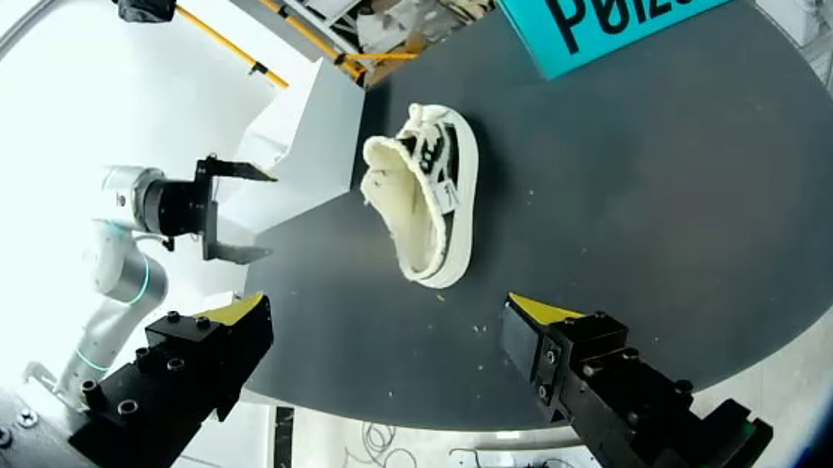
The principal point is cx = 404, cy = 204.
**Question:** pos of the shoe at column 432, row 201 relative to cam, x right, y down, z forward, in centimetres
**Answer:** (4.6, 1.1, 32.9)

